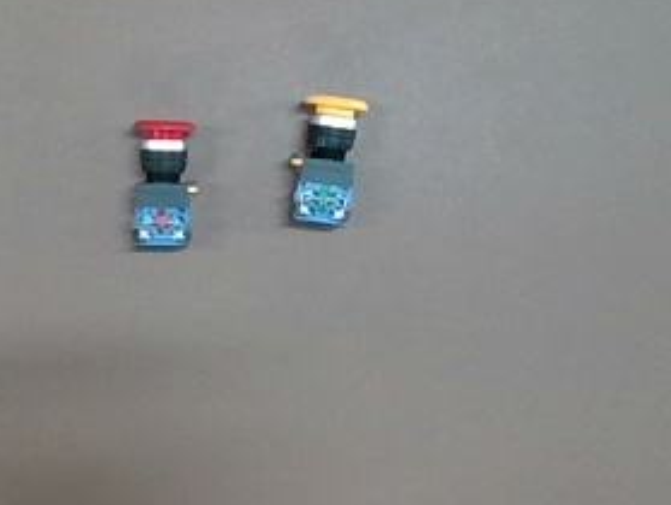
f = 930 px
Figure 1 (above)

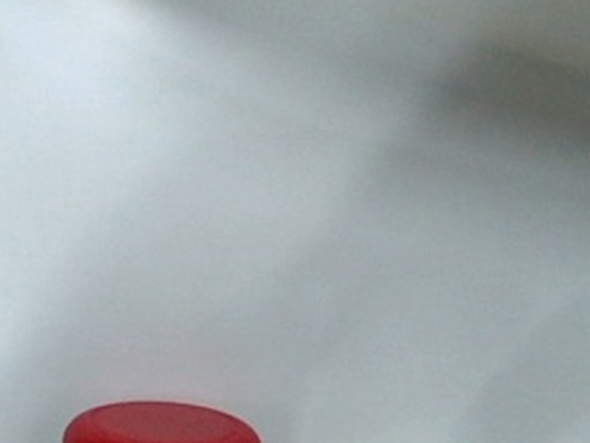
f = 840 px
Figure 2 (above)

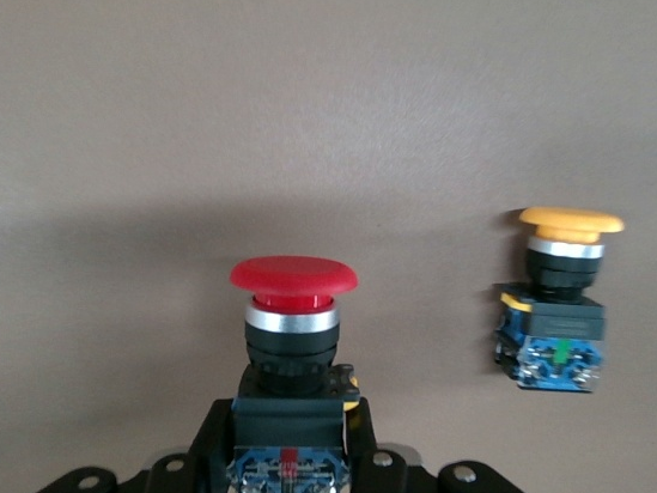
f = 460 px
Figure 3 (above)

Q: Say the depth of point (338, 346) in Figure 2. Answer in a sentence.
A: The z-distance from the camera to point (338, 346) in Figure 2 is 182 mm.
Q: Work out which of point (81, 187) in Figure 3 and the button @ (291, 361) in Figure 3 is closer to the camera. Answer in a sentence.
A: Depth-wise, of point (81, 187) in Figure 3 and the button @ (291, 361) in Figure 3, the nearer is the button @ (291, 361) in Figure 3.
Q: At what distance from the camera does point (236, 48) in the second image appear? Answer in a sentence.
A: Along the camera's viewing axis, point (236, 48) in the second image is 177 mm out.
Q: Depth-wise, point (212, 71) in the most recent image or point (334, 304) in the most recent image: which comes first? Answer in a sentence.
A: Point (212, 71) in the most recent image and point (334, 304) in the most recent image differ in depth, and the closer of them is point (334, 304) in the most recent image.
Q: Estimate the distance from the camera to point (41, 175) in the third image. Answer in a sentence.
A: Looking through the camera, point (41, 175) in the third image is about 201 mm away.
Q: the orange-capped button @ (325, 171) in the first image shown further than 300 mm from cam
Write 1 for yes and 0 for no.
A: 1
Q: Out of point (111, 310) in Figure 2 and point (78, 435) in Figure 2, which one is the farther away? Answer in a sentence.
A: Between point (111, 310) in Figure 2 and point (78, 435) in Figure 2, the greater distance from the camera belongs to point (111, 310) in Figure 2.
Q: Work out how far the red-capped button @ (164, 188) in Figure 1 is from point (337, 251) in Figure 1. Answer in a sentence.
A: Measured in 3D, the distance from the red-capped button @ (164, 188) in Figure 1 to point (337, 251) in Figure 1 is 120 mm.
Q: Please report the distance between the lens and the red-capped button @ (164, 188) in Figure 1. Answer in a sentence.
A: The distance from the camera to the red-capped button @ (164, 188) in Figure 1 comes out to 568 mm.
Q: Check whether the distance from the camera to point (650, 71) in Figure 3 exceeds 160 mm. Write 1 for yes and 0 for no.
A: 1
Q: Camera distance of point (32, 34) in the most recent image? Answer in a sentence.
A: Seen from the camera, point (32, 34) in the most recent image lies at a depth of 193 mm.
